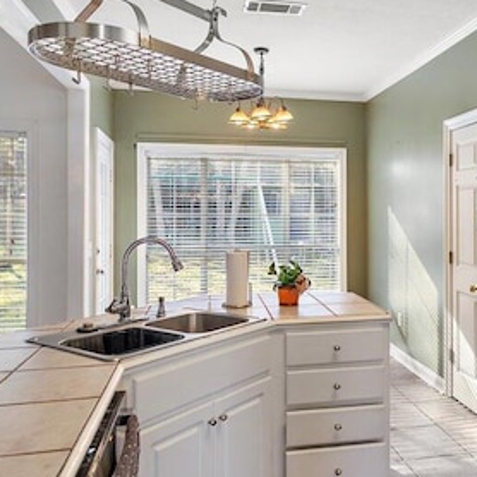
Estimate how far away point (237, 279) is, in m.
2.58
